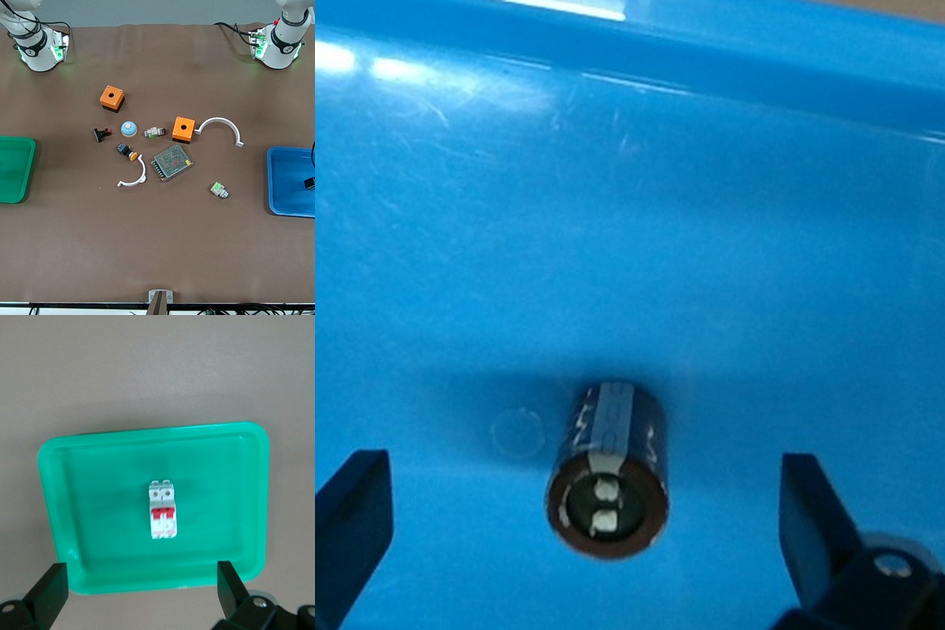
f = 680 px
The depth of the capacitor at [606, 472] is 16 centimetres.
